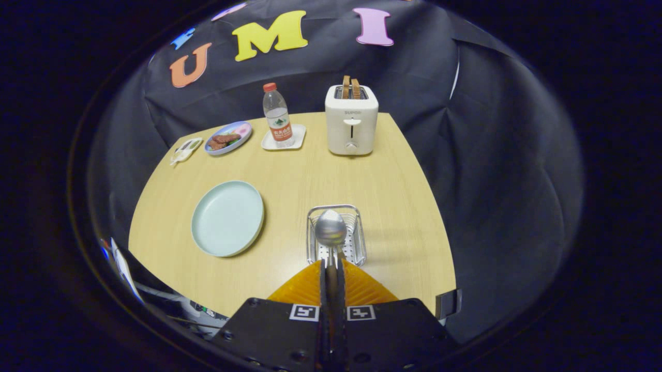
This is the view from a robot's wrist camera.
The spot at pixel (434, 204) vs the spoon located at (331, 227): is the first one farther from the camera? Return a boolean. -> true
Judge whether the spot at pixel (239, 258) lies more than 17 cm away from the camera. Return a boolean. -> true
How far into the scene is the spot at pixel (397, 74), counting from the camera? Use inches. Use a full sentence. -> Relative to the camera, the spot at pixel (397, 74) sits at a depth of 20.9 in.
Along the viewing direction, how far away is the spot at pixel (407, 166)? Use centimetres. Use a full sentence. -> The range from the camera to the spot at pixel (407, 166) is 41.9 cm.
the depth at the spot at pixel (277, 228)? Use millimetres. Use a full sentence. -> The distance from the camera to the spot at pixel (277, 228) is 318 mm.
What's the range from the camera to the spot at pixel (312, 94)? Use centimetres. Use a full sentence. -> From the viewpoint of this photo, the spot at pixel (312, 94) is 64.1 cm away.
